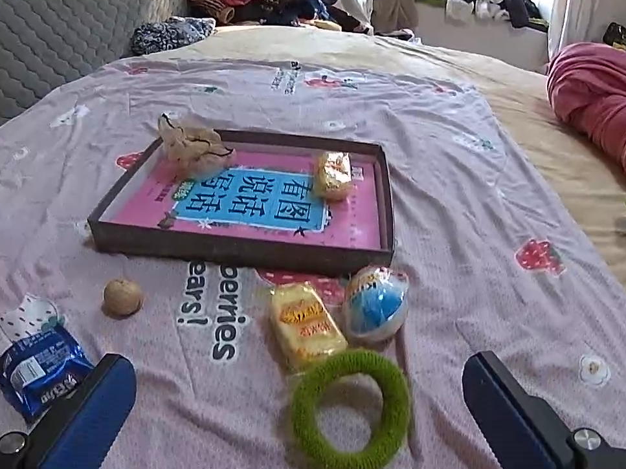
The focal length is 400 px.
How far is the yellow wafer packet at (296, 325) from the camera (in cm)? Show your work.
Physical size ~ 4.2 cm
Edges: (275, 337), (326, 309)
Apparent size = sqrt((326 - 275)**2 + (337 - 309)**2) = 58 px
Distance from the camera = focal length * physical size / apparent size = 400 * 4.2 / 58 = 29.0 cm
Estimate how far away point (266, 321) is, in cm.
30.5
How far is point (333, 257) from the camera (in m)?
0.35
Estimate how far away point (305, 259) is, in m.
0.35
